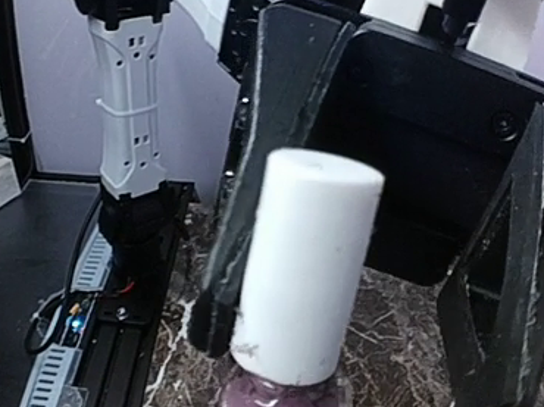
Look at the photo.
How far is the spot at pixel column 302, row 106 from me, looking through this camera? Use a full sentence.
The distance from the camera to the spot at pixel column 302, row 106 is 9.4 centimetres.
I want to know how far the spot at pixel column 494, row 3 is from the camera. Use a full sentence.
The camera's distance to the spot at pixel column 494, row 3 comes out to 12.3 centimetres.
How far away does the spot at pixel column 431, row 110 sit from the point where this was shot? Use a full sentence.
The spot at pixel column 431, row 110 is at a depth of 12.1 centimetres.
